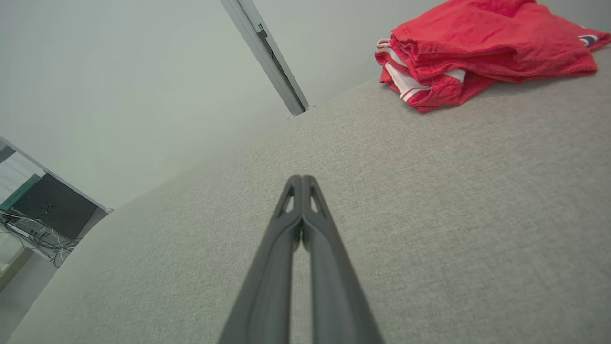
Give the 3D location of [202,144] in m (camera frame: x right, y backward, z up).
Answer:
(-0.352, -0.811, 0.083)

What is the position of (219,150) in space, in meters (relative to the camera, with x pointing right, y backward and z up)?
(-0.296, -0.826, 0.062)

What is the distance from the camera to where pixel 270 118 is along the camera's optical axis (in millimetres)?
749

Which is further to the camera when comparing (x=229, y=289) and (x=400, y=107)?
(x=400, y=107)

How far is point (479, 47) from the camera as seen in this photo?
20.9 centimetres

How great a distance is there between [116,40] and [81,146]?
463 mm

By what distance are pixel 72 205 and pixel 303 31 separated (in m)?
2.272

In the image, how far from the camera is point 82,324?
29.2 centimetres

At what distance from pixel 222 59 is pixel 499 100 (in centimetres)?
62.5

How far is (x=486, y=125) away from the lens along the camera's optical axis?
207 millimetres

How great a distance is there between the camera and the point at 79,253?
0.489 metres

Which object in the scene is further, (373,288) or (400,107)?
(400,107)

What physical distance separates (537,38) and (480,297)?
224 mm

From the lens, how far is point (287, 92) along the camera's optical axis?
699 millimetres

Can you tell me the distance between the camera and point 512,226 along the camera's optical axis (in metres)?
0.147

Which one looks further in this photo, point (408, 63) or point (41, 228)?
point (41, 228)

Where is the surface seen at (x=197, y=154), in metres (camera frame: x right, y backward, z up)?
(-0.383, -0.842, 0.050)

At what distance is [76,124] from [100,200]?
0.405 metres

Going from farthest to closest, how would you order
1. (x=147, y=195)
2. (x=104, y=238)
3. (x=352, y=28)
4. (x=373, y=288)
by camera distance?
1. (x=352, y=28)
2. (x=147, y=195)
3. (x=104, y=238)
4. (x=373, y=288)

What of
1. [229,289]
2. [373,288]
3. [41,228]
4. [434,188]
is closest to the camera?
[373,288]

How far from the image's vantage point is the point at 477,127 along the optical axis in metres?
0.211

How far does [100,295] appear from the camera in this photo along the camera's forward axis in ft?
1.035

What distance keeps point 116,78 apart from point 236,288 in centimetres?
75.7
